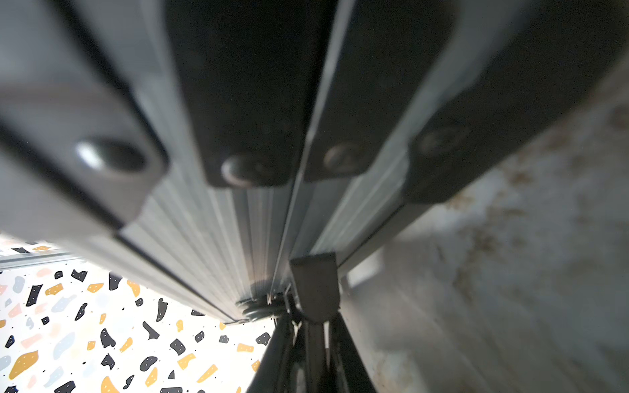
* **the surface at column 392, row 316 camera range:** 0.103 meters
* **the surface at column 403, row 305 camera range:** 0.094 meters
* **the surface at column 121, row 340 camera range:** 0.640 meters
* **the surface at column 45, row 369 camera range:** 0.585 meters
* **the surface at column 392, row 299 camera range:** 0.102 meters
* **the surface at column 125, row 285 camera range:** 0.694 meters
